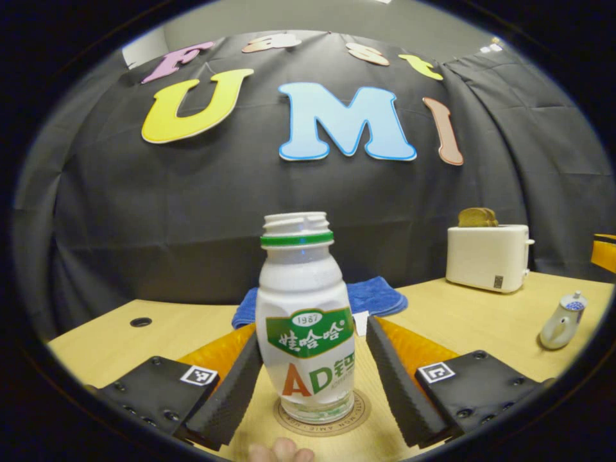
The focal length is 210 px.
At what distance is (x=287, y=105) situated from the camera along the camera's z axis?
443 millimetres

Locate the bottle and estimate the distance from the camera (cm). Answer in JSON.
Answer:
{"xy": [305, 321], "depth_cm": 9.0}

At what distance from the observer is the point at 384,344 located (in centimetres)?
9.9

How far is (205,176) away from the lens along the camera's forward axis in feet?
1.411

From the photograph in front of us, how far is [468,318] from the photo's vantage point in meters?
0.267

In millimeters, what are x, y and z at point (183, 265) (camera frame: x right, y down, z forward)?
(-315, 98, 442)

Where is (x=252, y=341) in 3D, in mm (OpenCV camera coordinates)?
(-36, 80, 111)

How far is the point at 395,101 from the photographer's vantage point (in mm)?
477

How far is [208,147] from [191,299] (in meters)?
0.451

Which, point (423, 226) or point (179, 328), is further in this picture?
point (423, 226)

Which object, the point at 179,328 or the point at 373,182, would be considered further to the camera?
the point at 373,182

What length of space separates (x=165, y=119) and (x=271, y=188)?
0.437 metres

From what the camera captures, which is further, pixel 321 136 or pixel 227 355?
pixel 321 136

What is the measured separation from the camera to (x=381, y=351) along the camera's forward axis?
98 mm

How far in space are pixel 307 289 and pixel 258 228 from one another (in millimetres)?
371

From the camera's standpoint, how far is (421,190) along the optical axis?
48.9 cm

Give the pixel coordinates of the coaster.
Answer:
[323, 428]

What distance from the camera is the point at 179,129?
0.413m

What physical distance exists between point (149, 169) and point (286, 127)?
0.391 metres
